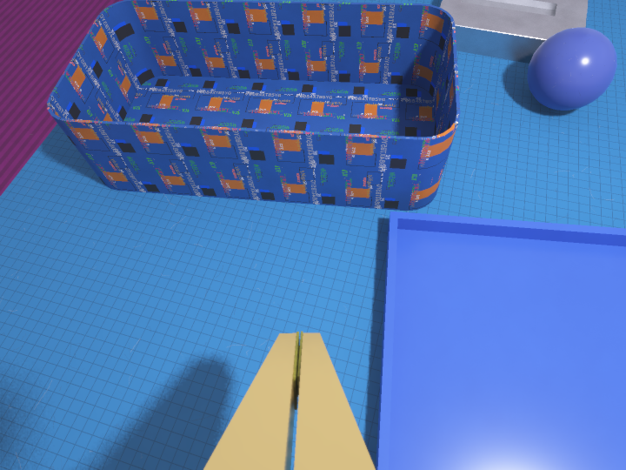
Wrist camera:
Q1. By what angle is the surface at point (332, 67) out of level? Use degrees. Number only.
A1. 90

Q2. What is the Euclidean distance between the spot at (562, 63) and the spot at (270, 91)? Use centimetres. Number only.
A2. 26

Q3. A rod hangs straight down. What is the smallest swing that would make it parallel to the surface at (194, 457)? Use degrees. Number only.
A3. 90

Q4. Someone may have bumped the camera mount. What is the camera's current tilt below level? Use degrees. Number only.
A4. 59

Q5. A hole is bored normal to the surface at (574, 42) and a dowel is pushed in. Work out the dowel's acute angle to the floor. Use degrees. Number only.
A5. 68

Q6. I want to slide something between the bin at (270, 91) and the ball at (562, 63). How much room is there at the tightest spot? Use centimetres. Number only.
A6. 8

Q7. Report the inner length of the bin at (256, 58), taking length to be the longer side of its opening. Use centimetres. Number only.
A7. 29

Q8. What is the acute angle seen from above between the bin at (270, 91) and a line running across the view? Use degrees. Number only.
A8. 7

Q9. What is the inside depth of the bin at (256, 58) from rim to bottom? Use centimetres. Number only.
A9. 8

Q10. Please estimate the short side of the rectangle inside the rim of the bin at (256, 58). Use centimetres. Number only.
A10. 14

